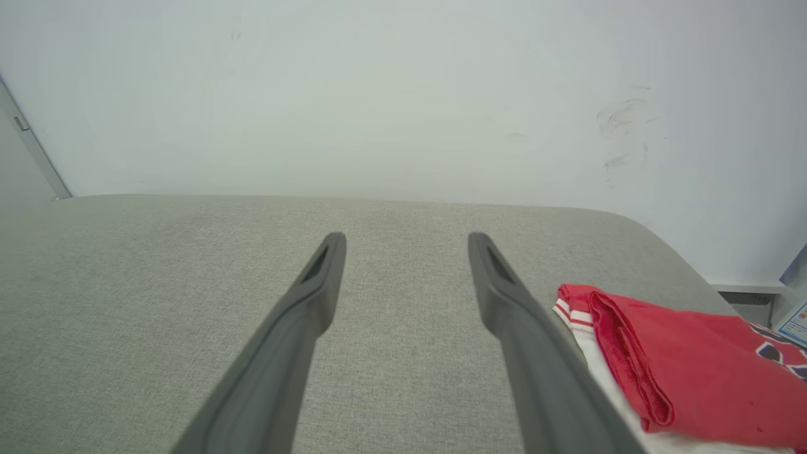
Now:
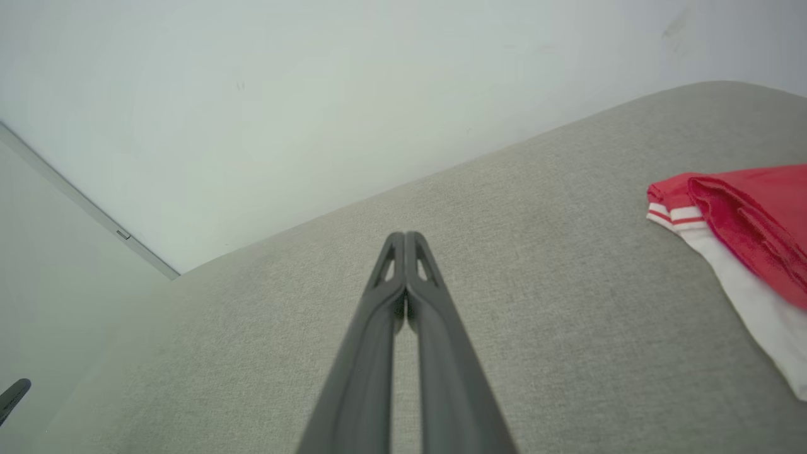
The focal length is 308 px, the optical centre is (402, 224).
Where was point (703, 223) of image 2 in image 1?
[592, 329]
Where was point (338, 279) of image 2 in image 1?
[273, 269]
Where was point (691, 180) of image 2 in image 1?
[593, 293]
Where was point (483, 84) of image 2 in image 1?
[460, 141]
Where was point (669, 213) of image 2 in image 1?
[570, 312]
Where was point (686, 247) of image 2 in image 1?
[574, 342]
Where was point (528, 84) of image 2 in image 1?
[495, 158]
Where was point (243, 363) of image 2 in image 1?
[140, 324]
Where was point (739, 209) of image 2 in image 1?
[619, 328]
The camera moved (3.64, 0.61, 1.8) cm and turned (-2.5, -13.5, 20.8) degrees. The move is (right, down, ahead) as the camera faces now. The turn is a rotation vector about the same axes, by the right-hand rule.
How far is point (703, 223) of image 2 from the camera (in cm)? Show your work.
In image 1: (592, 329)
Lens distortion: too large to triangulate
Depth ≈ 20.4 cm
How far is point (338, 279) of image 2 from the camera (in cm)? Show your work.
In image 1: (273, 269)
Lens distortion: small
Without the rotation = (273, 269) rotated by (2.5, 13.5, -20.8) degrees = (371, 281)
Shift in x = 371 - 338 = 33 px
Pixels from centre = 371 - 402 = -31 px
Depth = (focal length * move right - pixels from centre * move ahead) / shift = (308 * 3.64 - (-31) * 1.8) / 33 = (1121.12 - (-55.8)) / 33 = 1176.92 / 33 = 35.7 cm
